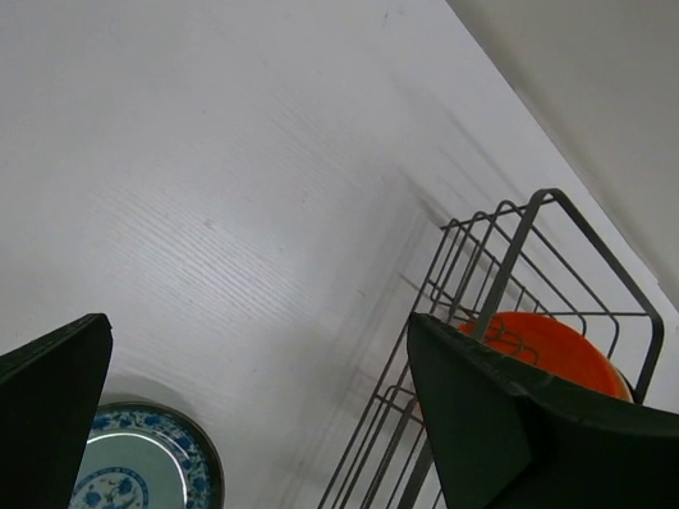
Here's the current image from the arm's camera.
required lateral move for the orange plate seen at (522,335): Right.
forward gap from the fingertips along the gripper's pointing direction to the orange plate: 14.6 cm.
